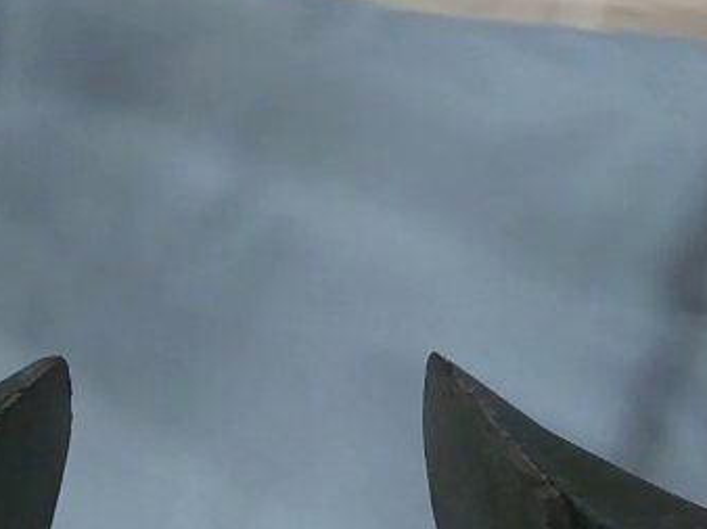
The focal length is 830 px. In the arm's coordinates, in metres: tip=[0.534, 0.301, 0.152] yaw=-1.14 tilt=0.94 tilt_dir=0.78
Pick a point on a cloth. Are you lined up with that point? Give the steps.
Cloth: pixel (235, 189)
Going straight down, the gripper lands at: (426, 327)
Gap right in the image ≈ -0.065 m
Gap up in the image ≈ 0.045 m
Image right, in the arm's axes = (cos(yaw), sin(yaw)) = (cos(-1.14), sin(-1.14)) = (0.418, -0.909)
Image up, in the arm's axes = (-sin(yaw), cos(yaw)) = (0.909, 0.418)
Move = gap right × image right + gap up × image up = -0.065 × (0.418, -0.909) + 0.045 × (0.909, 0.418) = (0.014, 0.078) m
New position = tip + move = (0.534, 0.301) + (0.014, 0.078) = (0.548, 0.379) m
Length of the move = √(0.014² + 0.078²) = 0.079 m
Lined up (within 0.02 m)? 0.079 ≥ 0.02, so no
